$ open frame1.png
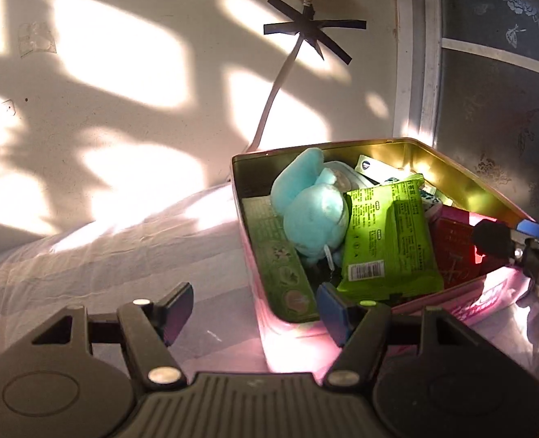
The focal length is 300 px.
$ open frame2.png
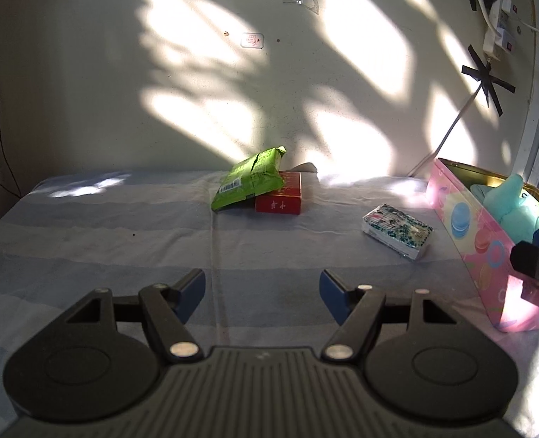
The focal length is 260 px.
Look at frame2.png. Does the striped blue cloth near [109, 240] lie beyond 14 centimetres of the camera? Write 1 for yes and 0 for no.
1
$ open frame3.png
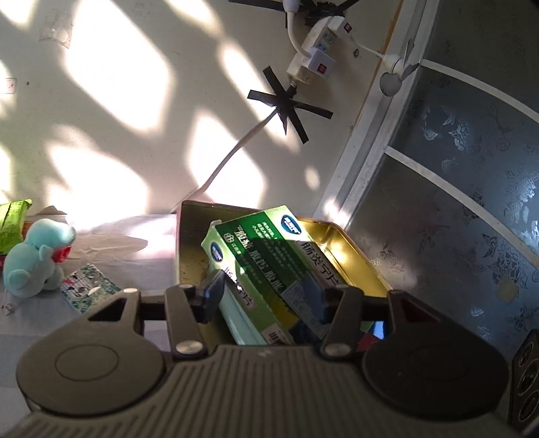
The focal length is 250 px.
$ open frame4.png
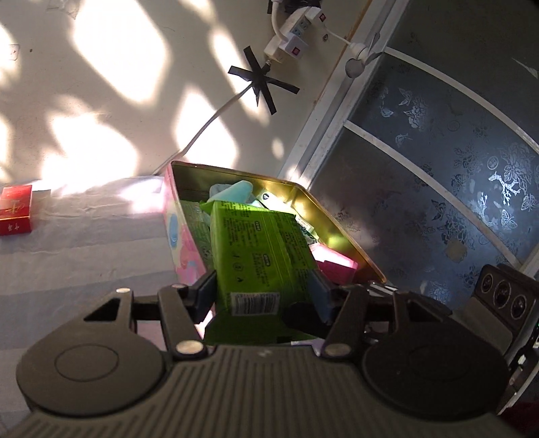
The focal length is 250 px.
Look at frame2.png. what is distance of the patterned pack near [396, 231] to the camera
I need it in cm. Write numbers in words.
Twenty-six centimetres.
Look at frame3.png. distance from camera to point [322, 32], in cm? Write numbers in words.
Thirty-five centimetres.
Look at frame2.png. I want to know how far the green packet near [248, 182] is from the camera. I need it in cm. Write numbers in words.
Thirty centimetres.
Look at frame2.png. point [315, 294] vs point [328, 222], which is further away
Point [328, 222].
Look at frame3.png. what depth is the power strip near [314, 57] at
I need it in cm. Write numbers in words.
Thirty-five centimetres.
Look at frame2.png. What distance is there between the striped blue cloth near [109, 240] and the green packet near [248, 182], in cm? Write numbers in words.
Seventeen centimetres.
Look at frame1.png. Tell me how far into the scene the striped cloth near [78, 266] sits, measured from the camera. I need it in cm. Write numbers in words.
Thirty-two centimetres.
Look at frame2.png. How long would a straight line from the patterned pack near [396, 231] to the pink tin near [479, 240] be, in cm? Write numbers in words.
Eleven centimetres.
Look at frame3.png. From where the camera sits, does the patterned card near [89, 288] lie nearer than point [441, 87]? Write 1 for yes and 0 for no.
1
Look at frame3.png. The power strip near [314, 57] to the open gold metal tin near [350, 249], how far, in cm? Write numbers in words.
Thirty-four centimetres.
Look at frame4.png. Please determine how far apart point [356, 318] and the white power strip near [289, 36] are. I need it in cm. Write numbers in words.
Forty-nine centimetres.
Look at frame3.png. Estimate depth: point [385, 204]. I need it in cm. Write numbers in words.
Sixty centimetres.
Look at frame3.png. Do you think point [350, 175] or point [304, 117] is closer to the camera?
Point [304, 117].
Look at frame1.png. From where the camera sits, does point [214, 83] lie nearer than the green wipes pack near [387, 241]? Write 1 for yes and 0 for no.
0
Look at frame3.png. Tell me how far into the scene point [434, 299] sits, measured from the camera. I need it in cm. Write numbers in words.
Forty-eight centimetres.
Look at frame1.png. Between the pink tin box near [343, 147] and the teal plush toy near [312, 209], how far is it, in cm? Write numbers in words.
Twenty-two centimetres.
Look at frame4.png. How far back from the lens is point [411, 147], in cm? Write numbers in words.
Fifty-six centimetres.
